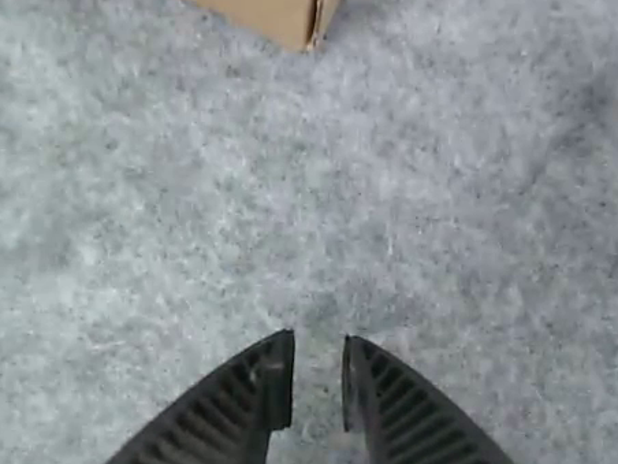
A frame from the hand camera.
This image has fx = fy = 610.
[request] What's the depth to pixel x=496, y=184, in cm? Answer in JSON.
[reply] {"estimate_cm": 15.6}
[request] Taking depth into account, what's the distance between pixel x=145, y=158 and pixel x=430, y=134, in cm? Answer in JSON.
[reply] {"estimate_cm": 7.2}
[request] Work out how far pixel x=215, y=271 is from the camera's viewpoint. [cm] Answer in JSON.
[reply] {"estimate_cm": 15.4}
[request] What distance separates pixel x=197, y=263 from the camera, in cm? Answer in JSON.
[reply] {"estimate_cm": 15.4}
